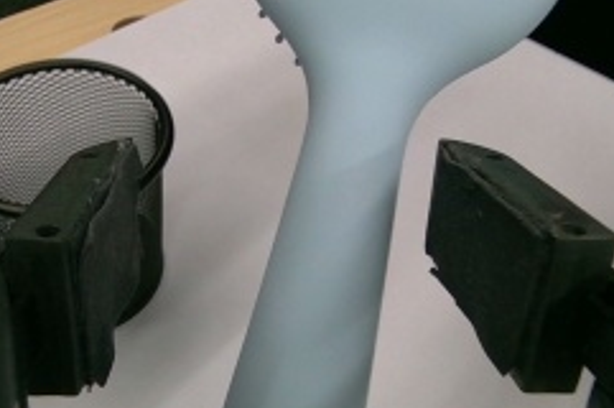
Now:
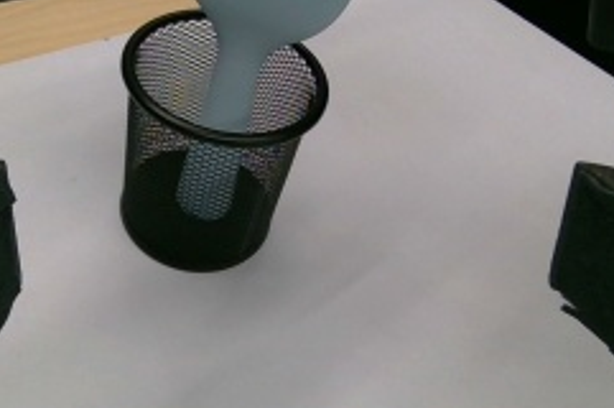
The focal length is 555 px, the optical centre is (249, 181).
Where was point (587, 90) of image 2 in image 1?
[505, 59]
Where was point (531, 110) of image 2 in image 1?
[446, 92]
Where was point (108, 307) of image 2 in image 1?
out of view
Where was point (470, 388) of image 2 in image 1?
out of view
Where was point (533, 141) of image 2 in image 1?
[450, 125]
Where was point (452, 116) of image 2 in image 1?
hidden
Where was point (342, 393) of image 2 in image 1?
out of view
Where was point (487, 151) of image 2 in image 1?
hidden
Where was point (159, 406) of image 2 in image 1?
out of view
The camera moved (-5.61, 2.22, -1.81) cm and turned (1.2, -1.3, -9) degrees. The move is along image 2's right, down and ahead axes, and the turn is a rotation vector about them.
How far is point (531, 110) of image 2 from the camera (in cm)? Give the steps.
In image 1: (446, 92)
Lens distortion: small
With the camera's turn undone = (446, 92) rotated by (-1.2, 1.3, 9) degrees = (470, 136)
Parallax in x = 470 − 531 = -61 px
Pixels from centre = 470 − 249 = 221 px
Depth = (focal length × move right − pixels from centre × move ahead) / parallax = (555 × (-5.61) − 221 × (-1.81)) / (-61) = (-3113.55 − (-400.01)) / (-61) = -2713.54 / (-61) = 44.5 cm
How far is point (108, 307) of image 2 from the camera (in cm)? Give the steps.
In image 1: out of view, so can't triangulate
Depth by eye ≈ 26.2 cm
